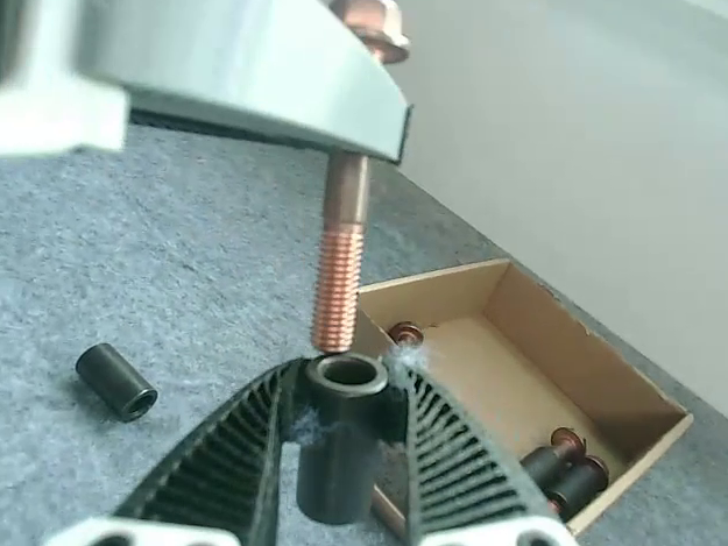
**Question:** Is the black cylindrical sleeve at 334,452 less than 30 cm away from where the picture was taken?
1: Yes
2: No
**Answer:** 1

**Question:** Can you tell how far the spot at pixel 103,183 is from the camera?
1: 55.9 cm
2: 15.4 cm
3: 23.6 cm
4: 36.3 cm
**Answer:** 4

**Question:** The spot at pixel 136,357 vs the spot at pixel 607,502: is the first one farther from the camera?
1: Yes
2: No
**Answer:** 1

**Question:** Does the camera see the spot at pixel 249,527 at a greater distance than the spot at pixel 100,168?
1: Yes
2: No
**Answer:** 2

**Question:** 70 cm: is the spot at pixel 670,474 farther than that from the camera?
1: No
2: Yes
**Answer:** 1

